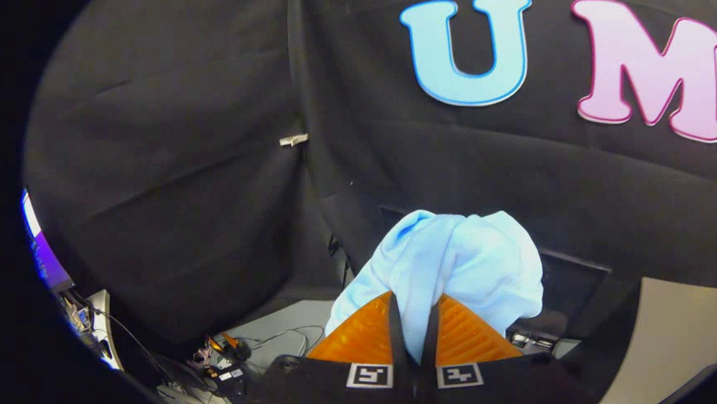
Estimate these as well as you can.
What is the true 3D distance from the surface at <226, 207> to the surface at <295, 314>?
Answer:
~734 millimetres
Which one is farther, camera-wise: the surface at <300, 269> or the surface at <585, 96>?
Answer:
the surface at <300, 269>
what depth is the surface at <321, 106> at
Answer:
~912 millimetres
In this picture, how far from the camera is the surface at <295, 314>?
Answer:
~1261 millimetres
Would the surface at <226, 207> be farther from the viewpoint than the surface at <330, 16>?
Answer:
yep
